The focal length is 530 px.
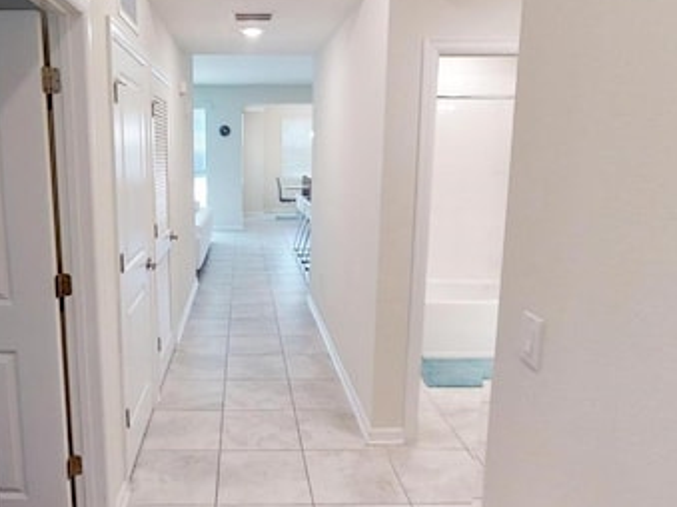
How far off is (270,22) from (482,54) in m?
1.54

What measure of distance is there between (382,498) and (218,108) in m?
7.84

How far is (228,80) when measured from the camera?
8.48 meters

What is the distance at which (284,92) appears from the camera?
927cm

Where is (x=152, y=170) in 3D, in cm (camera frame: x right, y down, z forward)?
(-112, -50, 301)

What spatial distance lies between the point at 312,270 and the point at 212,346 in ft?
4.70

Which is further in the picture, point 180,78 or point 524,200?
point 180,78

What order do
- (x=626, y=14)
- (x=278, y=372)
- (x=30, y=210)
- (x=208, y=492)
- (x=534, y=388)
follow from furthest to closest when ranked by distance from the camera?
(x=278, y=372) → (x=208, y=492) → (x=30, y=210) → (x=534, y=388) → (x=626, y=14)

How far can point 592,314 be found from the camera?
3.70ft

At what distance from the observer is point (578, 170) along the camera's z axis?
1.17 m

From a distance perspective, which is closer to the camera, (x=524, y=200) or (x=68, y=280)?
(x=524, y=200)

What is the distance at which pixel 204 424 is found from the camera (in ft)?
9.84

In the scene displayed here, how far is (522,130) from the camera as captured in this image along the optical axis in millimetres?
1392

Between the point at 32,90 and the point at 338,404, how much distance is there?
2.51 metres

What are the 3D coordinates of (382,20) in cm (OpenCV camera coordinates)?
(19, -115, 264)

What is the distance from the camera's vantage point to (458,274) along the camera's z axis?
4.82 meters

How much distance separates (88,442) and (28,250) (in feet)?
2.52

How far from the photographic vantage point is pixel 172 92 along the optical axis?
389 centimetres

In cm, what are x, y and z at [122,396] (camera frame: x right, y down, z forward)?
(-96, 63, 224)

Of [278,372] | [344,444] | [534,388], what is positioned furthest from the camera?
[278,372]

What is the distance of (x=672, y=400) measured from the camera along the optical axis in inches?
37.0

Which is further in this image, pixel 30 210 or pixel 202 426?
pixel 202 426

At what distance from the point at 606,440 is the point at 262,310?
4.22 metres
